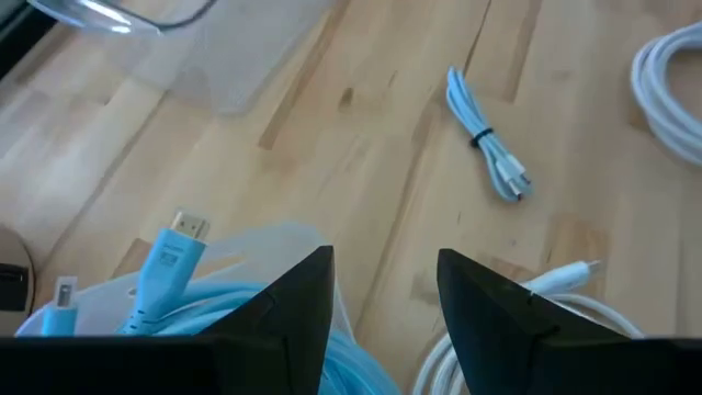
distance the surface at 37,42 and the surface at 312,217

Estimated: 11.7 inches.

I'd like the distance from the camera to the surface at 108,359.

I'd say 1.4 inches.

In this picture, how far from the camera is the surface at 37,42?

It's 12.2 inches away.

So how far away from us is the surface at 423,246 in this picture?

Somewhere near 9.6 inches.

